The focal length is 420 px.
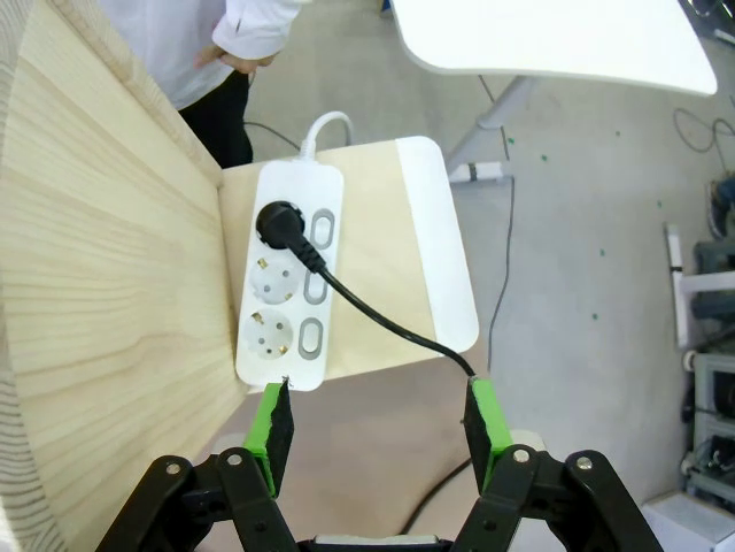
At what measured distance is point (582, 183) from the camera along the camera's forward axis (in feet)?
4.734

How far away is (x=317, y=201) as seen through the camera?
31.5 centimetres

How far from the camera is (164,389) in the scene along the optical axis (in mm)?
170

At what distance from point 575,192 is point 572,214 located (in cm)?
9.2

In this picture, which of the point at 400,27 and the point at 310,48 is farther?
the point at 310,48

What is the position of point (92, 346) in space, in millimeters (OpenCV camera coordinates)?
(-93, 20, 115)

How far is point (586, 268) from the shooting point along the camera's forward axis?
141.6cm

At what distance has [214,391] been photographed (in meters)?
0.246

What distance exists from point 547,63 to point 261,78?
1.157 meters

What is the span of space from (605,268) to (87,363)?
1.643 metres

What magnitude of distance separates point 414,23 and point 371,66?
41.35 inches

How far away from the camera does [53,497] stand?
0.074 meters

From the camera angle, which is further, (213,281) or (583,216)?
(583,216)

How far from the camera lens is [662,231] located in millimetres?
1475

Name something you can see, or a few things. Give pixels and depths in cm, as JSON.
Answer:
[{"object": "strip", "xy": [287, 270], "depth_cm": 30.9}]

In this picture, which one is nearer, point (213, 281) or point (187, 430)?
point (187, 430)

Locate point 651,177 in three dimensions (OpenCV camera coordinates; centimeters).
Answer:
(120.9, -46.5, 149.1)

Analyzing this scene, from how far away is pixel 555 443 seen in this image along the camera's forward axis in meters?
1.352
